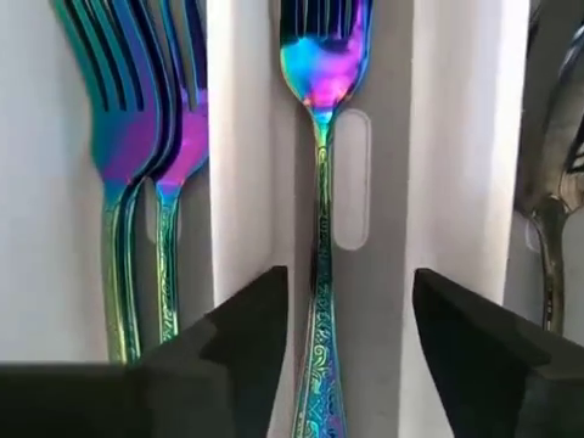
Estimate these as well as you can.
The single iridescent fork at (321, 183) and the spot at (310, 196): distance? In cm, please. Answer in a sentence. Answer: The distance separating the single iridescent fork at (321, 183) and the spot at (310, 196) is roughly 0.6 centimetres.
Is the spot at (580, 76) out past 20 centimetres from the camera? Reply YES or NO. Answer: NO
How far is the single iridescent fork at (321, 183) from me, looking through this camera? In cm, please. Answer in a sentence. Answer: The camera is separated from the single iridescent fork at (321, 183) by 11.2 centimetres.
Find the distance between the spot at (433, 80) and the camera. In cm, please. Tell me briefly. Answer: The spot at (433, 80) is at a depth of 10.6 centimetres.
